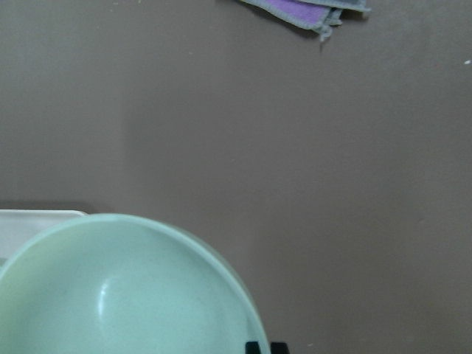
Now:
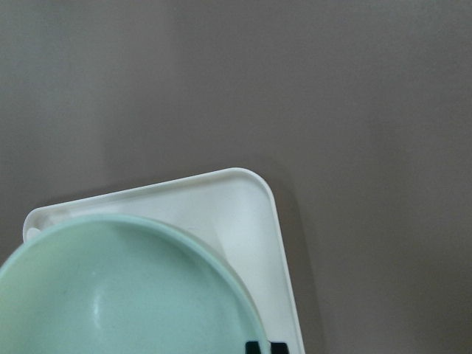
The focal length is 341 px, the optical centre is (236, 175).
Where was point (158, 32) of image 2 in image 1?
[41, 78]
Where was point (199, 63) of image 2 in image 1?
[69, 113]
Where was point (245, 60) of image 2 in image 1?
[103, 120]
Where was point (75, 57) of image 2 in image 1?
out of view
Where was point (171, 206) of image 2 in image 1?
[31, 229]
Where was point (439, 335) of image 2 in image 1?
out of view
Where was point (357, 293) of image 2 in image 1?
hidden
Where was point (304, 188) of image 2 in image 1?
hidden
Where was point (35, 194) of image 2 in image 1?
out of view
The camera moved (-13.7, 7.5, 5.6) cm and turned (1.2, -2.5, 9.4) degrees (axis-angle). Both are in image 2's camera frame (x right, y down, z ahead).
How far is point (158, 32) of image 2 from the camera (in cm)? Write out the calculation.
In image 1: (41, 78)
Lens distortion: small
Without the rotation = (41, 78) rotated by (-1.2, 2.5, -9.4) degrees = (49, 119)
Parallax in x = 49 - 158 = -109 px
Pixels from centre = 49 - 236 = -187 px
Depth = (focal length * move right - pixels from centre * move ahead) / parallax = (341 * (-13.7) - (-187) * 5.6) / (-109) = (-4671.7 - (-1047.2)) / (-109) = -3624.5 / (-109) = 33.3 cm
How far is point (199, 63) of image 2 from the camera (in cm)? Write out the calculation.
In image 1: (69, 113)
Lens distortion: small
Without the rotation = (69, 113) rotated by (-1.2, 2.5, -9.4) degrees = (80, 148)
Parallax in x = 80 - 199 = -119 px
Pixels from centre = 80 - 236 = -156 px
Depth = (focal length * move right - pixels from centre * move ahead) / parallax = (341 * (-13.7) - (-156) * 5.6) / (-119) = (-4671.7 - (-873.6)) / (-119) = -3798.1 / (-119) = 31.9 cm
